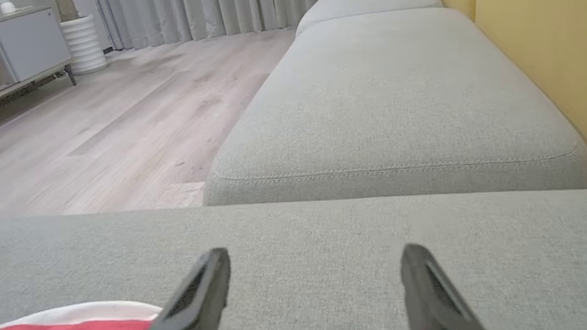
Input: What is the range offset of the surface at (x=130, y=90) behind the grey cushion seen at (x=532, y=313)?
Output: 237.1cm.
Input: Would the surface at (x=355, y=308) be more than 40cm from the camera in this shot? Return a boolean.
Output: False
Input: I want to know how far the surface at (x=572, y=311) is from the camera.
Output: 25.7cm.
